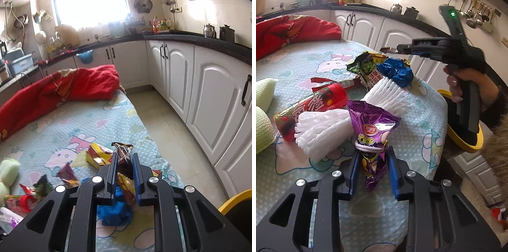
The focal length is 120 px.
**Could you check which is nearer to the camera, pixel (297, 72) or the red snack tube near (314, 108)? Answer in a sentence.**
Measured from the camera, the closer of pixel (297, 72) and the red snack tube near (314, 108) is the red snack tube near (314, 108).

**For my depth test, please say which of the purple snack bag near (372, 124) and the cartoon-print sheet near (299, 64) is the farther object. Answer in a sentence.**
Measured from the camera, the farther of the purple snack bag near (372, 124) and the cartoon-print sheet near (299, 64) is the cartoon-print sheet.

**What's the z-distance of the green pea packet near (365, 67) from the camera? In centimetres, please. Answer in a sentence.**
The estimated depth of the green pea packet near (365, 67) from the camera is 17.4 centimeters.

